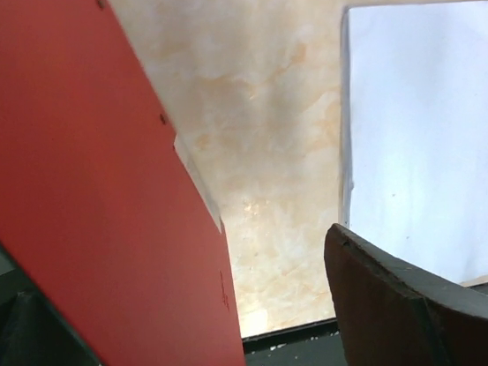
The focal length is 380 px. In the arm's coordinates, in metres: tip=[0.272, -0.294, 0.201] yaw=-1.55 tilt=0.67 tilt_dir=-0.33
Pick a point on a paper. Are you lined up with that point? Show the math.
Paper: pixel (441, 56)
Spot straight below the gripper: (163, 156)
Offset right in the image ≈ 0.261 m
Offset up in the image ≈ 0.087 m
Image right, in the arm's axes = (cos(yaw), sin(yaw)) = (cos(-1.55), sin(-1.55)) = (0.021, -1.000)
Image up, in the arm's axes = (-sin(yaw), cos(yaw)) = (1.000, 0.021)
Move = offset right × image right + offset up × image up = 0.261 × (0.021, -1.000) + 0.087 × (1.000, 0.021) = (0.092, -0.259) m
Goal = tip + move = (0.272, -0.294) + (0.092, -0.259) = (0.364, -0.553) m
Distance to move = √(0.092² + (-0.259)²) = 0.275 m
Lined up (within 0.02 m)? 0.275 ≥ 0.02, so no
